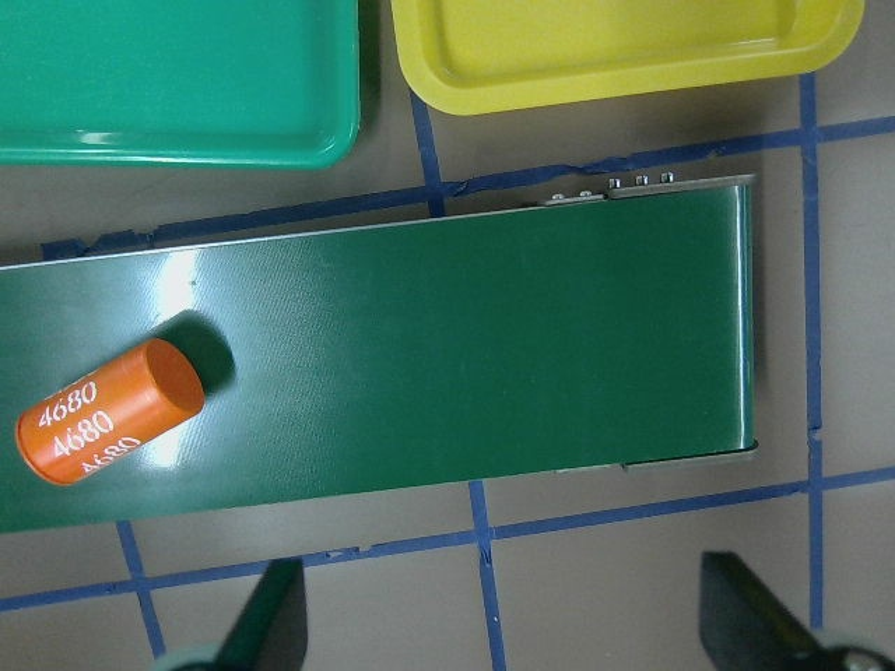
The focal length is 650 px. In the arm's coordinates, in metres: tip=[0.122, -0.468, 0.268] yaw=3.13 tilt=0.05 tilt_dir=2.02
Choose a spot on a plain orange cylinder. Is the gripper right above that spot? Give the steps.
Plain orange cylinder: at (144, 392)
Where the gripper would land: (464, 383)
Offset right in the image ~ -0.164 m
Offset up in the image ~ 0.006 m
Image right, in the arm's axes = (cos(yaw), sin(yaw)) = (cos(3.13), sin(3.13)) = (-1.000, 0.012)
Image up, in the arm's axes = (-sin(yaw), cos(yaw)) = (-0.012, -1.000)
Move = offset right * image right + offset up * image up = -0.164 * (-1.000, 0.012) + 0.006 * (-0.012, -1.000) = (0.164, -0.008) m
Goal = tip + move = (0.122, -0.468) + (0.164, -0.008) = (0.286, -0.476) m
Distance to move = sqrt(0.164**2 + (-0.008)**2) = 0.164 m
Lined up (within 0.02 m)? 0.164 >= 0.02, so no
